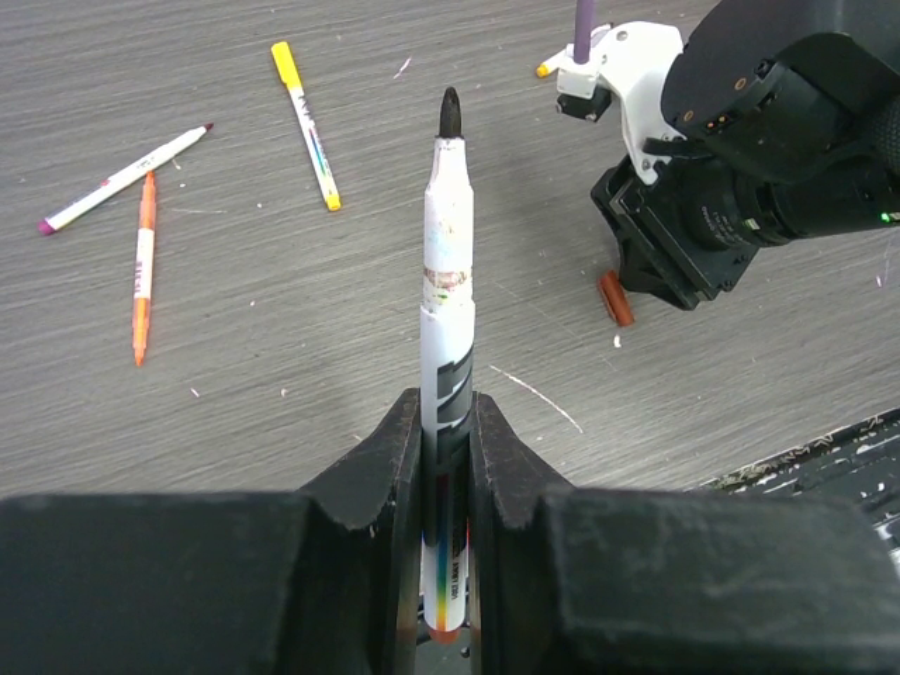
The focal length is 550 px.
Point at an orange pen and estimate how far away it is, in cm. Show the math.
Position in the image: (148, 203)
Opposite edges: (138, 366), (149, 172)
Span in the image = sqrt((149 - 138)^2 + (366 - 172)^2) = 194 px
Physical span ≈ 13.7 cm
Distance = focal length * physical span / span in the image = 550 * 13.7 / 194 = 38.8 cm
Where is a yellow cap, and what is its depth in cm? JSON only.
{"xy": [288, 73], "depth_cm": 40.8}
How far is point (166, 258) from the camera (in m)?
0.375
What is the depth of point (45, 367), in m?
0.349
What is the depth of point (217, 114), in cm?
40.3
